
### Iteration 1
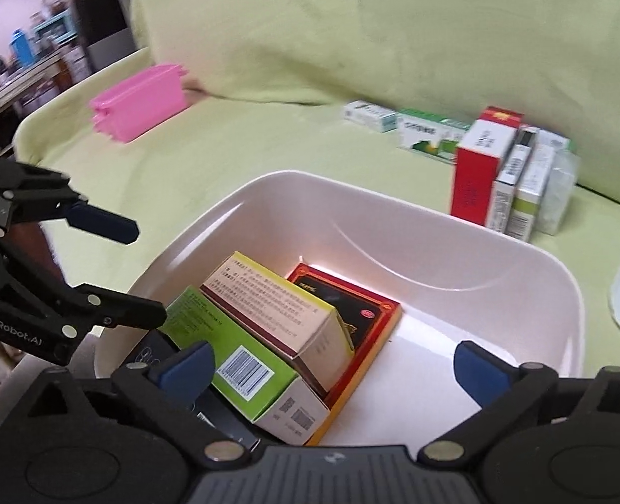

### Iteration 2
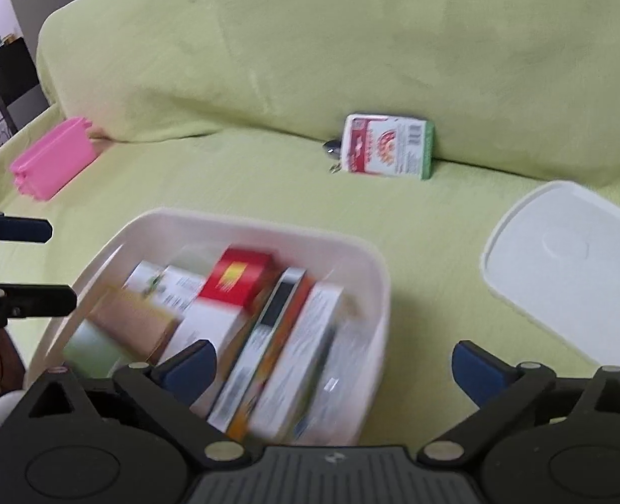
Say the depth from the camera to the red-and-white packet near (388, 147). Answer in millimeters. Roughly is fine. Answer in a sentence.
It's about 490 millimeters away.

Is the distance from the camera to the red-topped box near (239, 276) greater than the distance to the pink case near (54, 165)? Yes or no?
no

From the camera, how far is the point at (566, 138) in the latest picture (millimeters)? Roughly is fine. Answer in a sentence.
I'd say 361 millimeters.

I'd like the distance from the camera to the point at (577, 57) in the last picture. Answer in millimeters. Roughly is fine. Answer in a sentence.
That's 286 millimeters.

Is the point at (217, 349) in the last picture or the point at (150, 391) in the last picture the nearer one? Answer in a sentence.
The point at (150, 391) in the last picture is nearer.

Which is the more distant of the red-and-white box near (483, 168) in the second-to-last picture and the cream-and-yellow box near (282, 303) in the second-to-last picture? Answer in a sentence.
I think the red-and-white box.

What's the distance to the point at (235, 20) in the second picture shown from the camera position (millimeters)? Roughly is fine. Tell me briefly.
Maybe 513 millimeters.

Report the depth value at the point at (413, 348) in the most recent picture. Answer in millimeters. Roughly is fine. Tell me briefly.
Looks like 312 millimeters.

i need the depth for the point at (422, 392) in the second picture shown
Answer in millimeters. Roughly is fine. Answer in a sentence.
The point at (422, 392) in the second picture shown sits about 281 millimeters away.

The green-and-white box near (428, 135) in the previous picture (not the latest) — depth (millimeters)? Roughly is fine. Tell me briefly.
484 millimeters.

